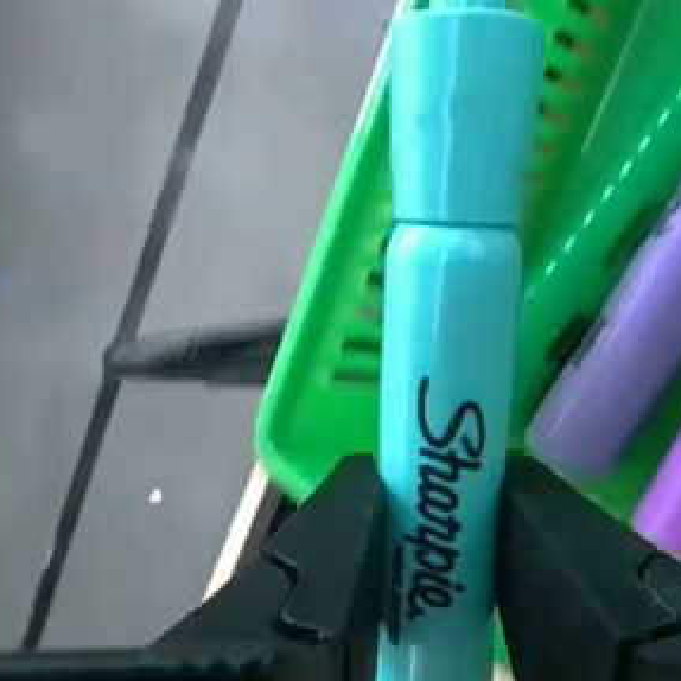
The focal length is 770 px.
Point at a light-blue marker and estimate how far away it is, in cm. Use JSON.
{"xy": [466, 46], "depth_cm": 8.2}
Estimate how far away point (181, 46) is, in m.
1.65
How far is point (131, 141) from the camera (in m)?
1.77
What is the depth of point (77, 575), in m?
1.90
